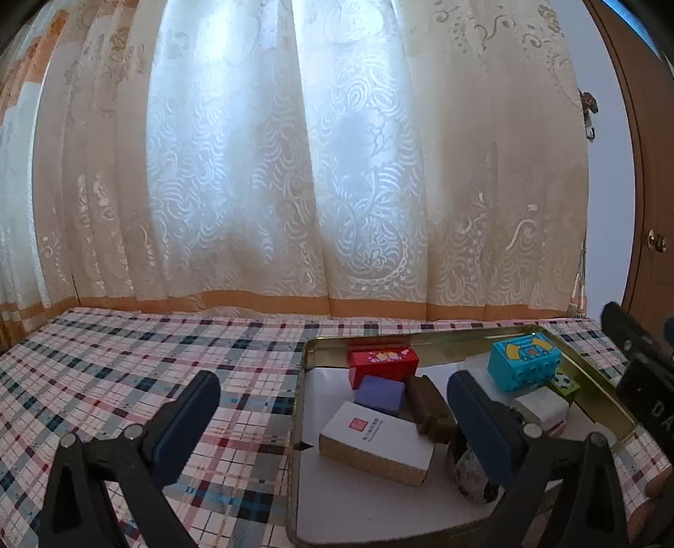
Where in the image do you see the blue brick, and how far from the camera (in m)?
[524,363], 0.183 m

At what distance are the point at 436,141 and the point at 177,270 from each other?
44.6 centimetres

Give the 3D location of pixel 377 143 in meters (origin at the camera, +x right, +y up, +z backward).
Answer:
(0.052, 0.170, -0.324)

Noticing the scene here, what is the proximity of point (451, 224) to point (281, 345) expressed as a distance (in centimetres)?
28.9

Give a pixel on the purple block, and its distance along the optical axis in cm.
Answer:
(379, 394), 21.0 cm

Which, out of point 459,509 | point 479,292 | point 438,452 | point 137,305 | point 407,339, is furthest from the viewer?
point 137,305

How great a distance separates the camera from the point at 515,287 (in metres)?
0.378

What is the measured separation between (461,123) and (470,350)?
0.995 feet

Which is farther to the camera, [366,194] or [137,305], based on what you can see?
[137,305]

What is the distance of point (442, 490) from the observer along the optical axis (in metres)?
0.132

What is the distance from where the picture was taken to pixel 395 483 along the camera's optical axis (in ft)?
0.467

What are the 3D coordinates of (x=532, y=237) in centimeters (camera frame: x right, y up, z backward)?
(30.4, 6.3, -34.5)

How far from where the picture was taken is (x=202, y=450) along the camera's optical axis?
0.169m

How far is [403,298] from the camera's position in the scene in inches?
15.73

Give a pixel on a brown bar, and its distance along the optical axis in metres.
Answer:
[432,407], 0.170 metres

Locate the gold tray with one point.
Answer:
(301, 392)

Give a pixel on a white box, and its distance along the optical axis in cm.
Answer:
[376, 436], 16.0 cm

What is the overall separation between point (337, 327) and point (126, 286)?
0.416m

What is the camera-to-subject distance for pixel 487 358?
0.241 m

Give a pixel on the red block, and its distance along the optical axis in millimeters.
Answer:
(383, 365), 236 millimeters

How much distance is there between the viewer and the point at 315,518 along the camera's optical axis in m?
0.117

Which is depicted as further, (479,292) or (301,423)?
(479,292)

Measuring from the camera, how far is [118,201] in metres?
0.350
